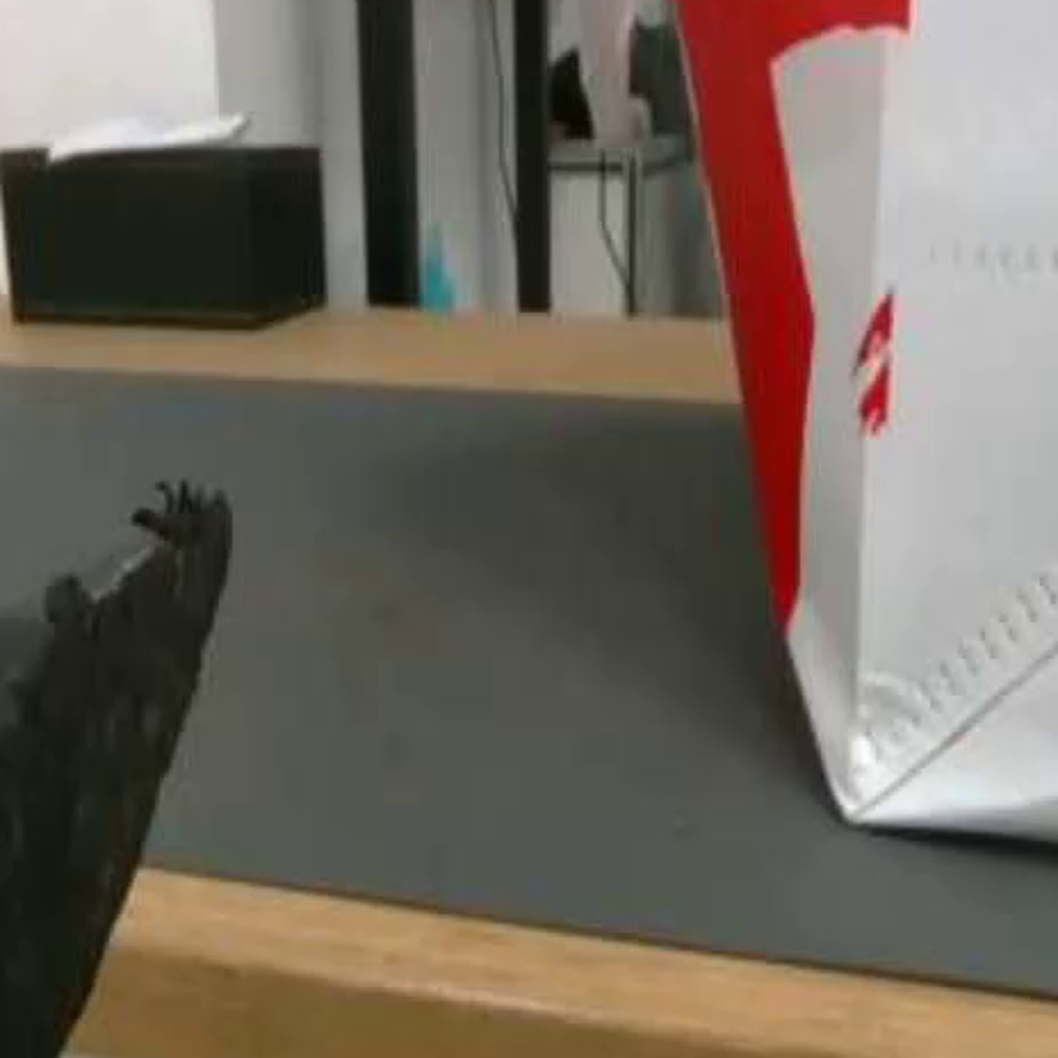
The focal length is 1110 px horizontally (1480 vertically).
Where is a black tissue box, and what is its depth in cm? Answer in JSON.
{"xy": [135, 238], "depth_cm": 78.8}
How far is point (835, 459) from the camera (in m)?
0.266
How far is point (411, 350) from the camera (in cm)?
73.5
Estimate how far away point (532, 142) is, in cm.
150.4
